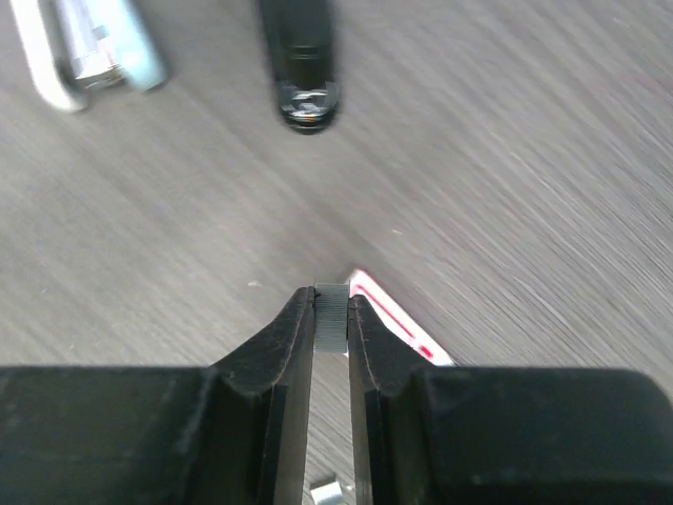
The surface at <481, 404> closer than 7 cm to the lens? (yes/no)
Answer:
Yes
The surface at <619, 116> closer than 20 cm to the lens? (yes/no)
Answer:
No
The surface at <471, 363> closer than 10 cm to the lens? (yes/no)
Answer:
No
